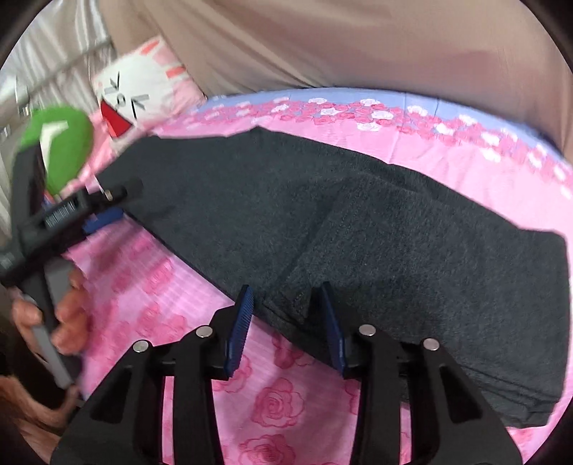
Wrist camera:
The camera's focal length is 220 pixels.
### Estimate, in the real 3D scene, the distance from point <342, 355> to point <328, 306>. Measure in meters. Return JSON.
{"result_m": 0.031}

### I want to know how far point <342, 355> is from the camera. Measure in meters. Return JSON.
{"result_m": 0.068}

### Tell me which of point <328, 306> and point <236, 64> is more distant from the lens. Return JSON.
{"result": "point <236, 64>"}

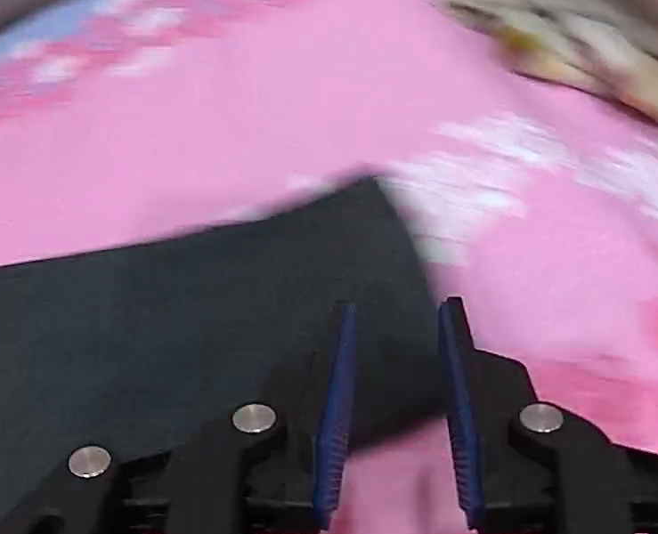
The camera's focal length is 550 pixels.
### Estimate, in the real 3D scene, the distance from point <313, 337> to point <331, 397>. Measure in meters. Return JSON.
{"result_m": 0.126}

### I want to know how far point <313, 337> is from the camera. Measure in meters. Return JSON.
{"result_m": 0.215}

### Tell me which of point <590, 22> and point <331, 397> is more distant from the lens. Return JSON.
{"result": "point <590, 22>"}

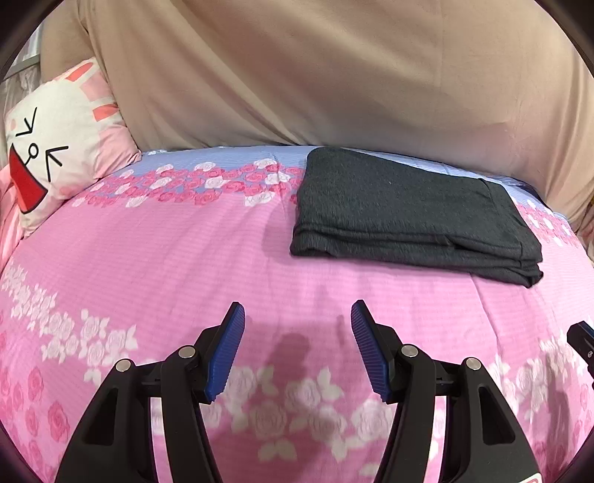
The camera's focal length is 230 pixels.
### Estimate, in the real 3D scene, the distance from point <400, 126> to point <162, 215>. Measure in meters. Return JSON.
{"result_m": 0.382}

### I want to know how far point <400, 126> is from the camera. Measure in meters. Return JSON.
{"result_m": 0.314}

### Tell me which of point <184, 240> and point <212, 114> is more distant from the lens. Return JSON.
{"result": "point <212, 114>"}

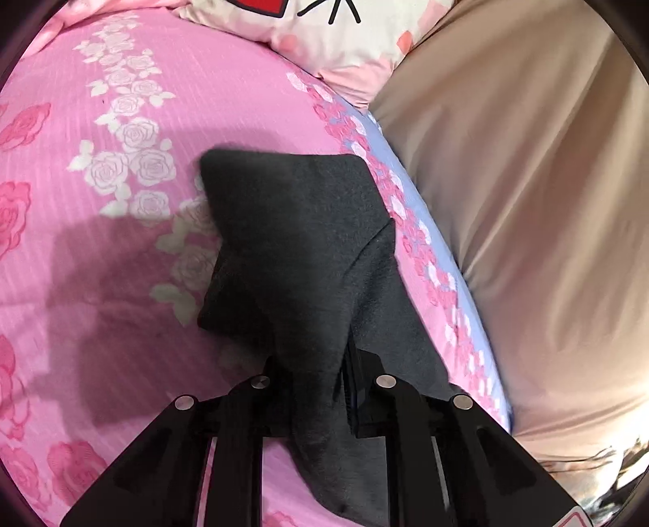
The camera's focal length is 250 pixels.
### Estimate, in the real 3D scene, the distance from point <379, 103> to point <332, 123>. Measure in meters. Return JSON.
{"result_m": 0.215}

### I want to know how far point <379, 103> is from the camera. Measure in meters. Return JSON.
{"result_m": 0.397}

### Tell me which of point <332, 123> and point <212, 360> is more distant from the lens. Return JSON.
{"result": "point <332, 123>"}

